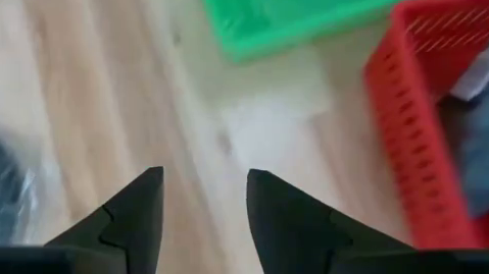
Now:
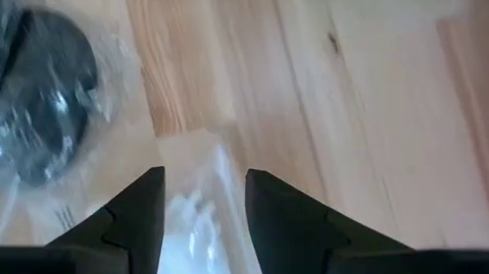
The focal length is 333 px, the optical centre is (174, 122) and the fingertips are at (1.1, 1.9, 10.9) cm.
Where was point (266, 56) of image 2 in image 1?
[171, 156]
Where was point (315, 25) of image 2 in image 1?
[210, 128]
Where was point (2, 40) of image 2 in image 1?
out of view
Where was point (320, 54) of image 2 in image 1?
[215, 152]
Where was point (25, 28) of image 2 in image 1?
out of view
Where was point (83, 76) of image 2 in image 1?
[9, 184]
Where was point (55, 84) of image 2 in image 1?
out of view
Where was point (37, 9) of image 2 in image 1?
out of view
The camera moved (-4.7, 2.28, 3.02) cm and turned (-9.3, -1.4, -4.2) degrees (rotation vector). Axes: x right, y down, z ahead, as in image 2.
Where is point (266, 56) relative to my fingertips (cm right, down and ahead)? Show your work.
Match in image 1: (171, 156)
Lens distortion: small
With the camera's turn undone = (171, 156) rotated by (9.3, 1.4, 4.2) degrees = (179, 102)
Parallax in x = 179 - 266 = -87 px
Pixels from centre = 179 - 174 = 5 px
Depth = (focal length × move right - pixels from centre × move ahead) / parallax = (333 × (-4.7) - 5 × 3.02) / (-87) = (-1565.1 - 15.1) / (-87) = -1580.2 / (-87) = 18.2 cm
Right of the camera = (x - centre x) × depth / focal length = (266 - 174) × 18.2 / 333 = 5.0 cm
Down from the camera = (y - centre y) × depth / focal length = (56 - 122) × 18.2 / 333 = -3.6 cm
Offset = (right, down, depth) - fingertips = (5.0, -3.6, 18.2) - (1.1, 1.9, 10.9) = (3.9, -5.5, 7.3) cm
If I closed now, would that point be between the fingertips? no
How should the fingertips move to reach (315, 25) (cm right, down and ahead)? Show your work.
Match in image 1: (210, 128)
Lens distortion: small
With the camera's turn undone = (210, 128) rotated by (9.3, 1.4, 4.2) degrees = (220, 77)
Parallax in x = 220 - 315 = -95 px
Pixels from centre = 220 - 174 = 46 px
Depth = (focal length × move right - pixels from centre × move ahead) / parallax = (333 × (-4.7) - 46 × 3.02) / (-95) = (-1565.1 - 138.92) / (-95) = -1704.02 / (-95) = 17.9 cm
Right of the camera = (x - centre x) × depth / focal length = (315 - 174) × 17.9 / 333 = 7.6 cm
Down from the camera = (y - centre y) × depth / focal length = (25 - 122) × 17.9 / 333 = -5.2 cm
Offset = (right, down, depth) - fingertips = (7.6, -5.2, 17.9) - (1.1, 1.9, 10.9) = (6.5, -7.1, 7.0) cm
If I closed now, would that point be between the fingertips? no
